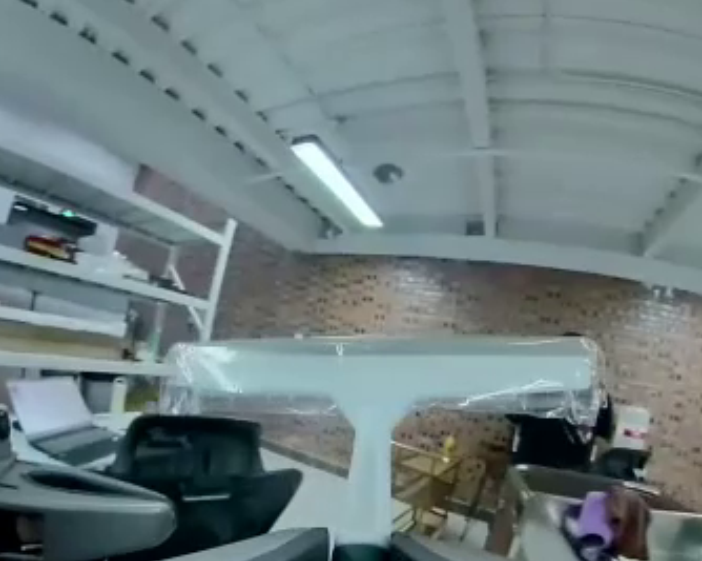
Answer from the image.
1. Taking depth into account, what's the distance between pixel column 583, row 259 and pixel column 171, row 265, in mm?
~4269 millimeters
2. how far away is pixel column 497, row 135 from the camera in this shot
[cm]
The camera is 254.0 centimeters from pixel column 497, row 135.
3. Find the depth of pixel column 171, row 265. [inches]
106.2 inches, roughly.
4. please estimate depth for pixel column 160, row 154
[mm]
Around 2704 millimeters.
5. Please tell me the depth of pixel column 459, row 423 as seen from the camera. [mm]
About 3196 millimeters.
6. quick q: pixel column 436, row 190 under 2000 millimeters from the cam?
nope
